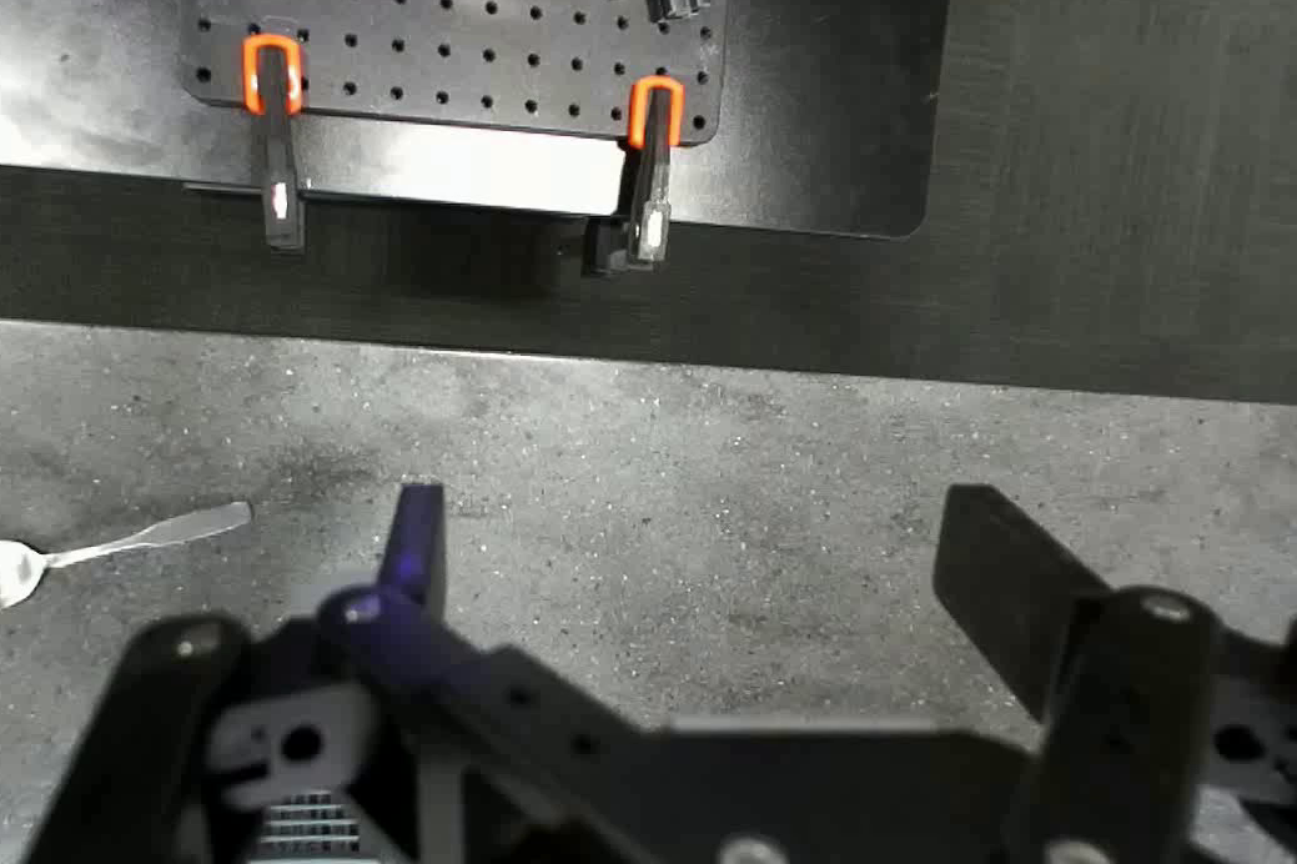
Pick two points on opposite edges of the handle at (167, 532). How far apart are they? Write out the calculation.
Real size ≈ 11.2 cm
Edges: (46, 563), (251, 511)
Size in the image = sqrt((251 - 46)^2 + (563 - 511)^2) = 211 px
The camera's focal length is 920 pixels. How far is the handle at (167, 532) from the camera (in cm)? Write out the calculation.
Depth = focal length * real size / size in the image = 920 * 11.2 / 211 = 48.8 cm
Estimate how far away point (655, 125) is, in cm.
47.7
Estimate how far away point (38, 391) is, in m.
0.50
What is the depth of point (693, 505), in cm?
59.4
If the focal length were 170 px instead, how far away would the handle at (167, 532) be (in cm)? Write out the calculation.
Depth = focal length * real size / size in the image = 170 * 11.2 / 211 = 9.0 cm
